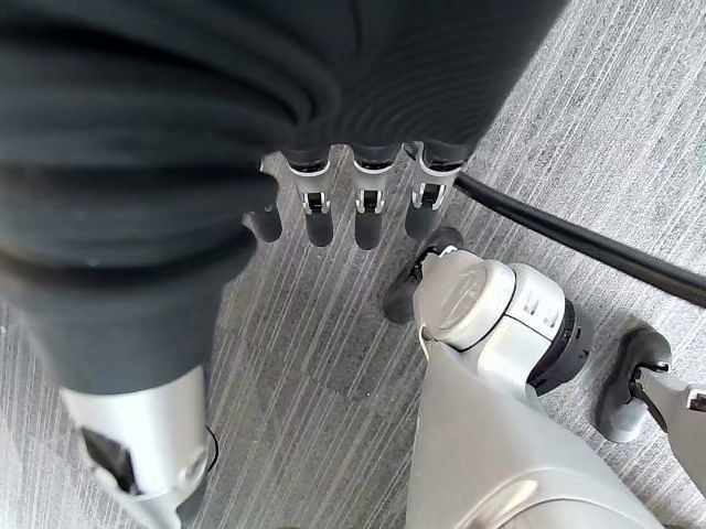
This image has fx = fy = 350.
**please estimate depth for point <479, 403>
Round it. Tell me briefly.**
The depth of point <479, 403> is 0.22 m.

**Is point <33, 289> more than 0.02 m from where the picture was taken?**
yes

**What's the range from the camera to point <666, 335>? Round it. Tell me briefly.**
Point <666, 335> sits 0.52 m from the camera.

**I want the one farther from the camera, point <510, 471> or point <517, 295>. Tell me briefly.**
When point <510, 471> and point <517, 295> are compared by camera distance, the farther is point <517, 295>.

**How far is point <350, 385> from me, looking through this camera? Round it. Tell me briefly.**
From where the picture was taken, point <350, 385> is about 0.69 m away.

